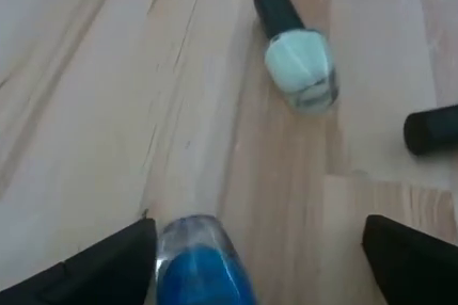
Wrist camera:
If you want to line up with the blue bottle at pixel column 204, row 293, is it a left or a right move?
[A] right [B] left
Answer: [B]
